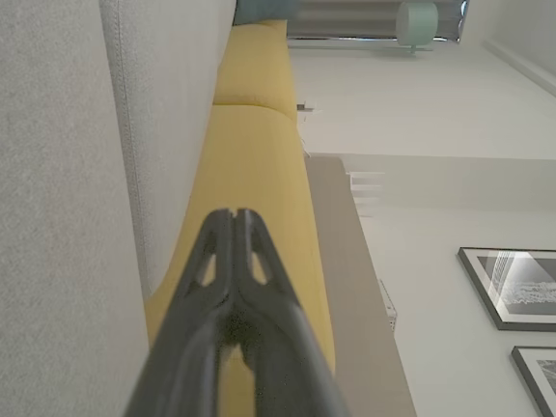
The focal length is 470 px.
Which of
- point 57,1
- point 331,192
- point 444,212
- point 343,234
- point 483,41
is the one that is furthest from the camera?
point 483,41

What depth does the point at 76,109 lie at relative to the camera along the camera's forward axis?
30.6 centimetres

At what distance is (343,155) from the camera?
2150mm

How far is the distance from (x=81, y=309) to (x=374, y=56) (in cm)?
343.7

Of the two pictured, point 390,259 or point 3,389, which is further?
point 390,259

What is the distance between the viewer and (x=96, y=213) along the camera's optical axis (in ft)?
1.144

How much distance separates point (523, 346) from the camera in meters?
1.628

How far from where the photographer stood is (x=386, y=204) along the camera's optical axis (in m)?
2.304

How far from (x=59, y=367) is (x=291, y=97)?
1821mm

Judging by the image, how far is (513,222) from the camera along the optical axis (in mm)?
2273

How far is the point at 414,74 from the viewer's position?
3.140 m

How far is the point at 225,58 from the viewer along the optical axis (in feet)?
7.090

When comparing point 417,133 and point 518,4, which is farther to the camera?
point 518,4

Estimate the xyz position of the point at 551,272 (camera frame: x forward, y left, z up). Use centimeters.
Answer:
(193.4, -105.5, -24.6)

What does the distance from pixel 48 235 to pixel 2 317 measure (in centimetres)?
5.9

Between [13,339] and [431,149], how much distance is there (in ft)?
7.233

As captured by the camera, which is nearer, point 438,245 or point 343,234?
point 343,234

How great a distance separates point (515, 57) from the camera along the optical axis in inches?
134.58

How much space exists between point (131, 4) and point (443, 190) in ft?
6.418

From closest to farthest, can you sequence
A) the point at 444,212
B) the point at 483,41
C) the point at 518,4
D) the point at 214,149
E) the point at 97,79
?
the point at 97,79 < the point at 214,149 < the point at 444,212 < the point at 518,4 < the point at 483,41

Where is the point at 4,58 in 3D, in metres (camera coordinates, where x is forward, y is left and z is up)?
(0.213, 0.133, 0.073)

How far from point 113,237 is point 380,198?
6.522 feet

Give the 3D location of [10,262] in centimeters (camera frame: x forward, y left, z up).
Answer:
(22.5, 13.4, -2.7)
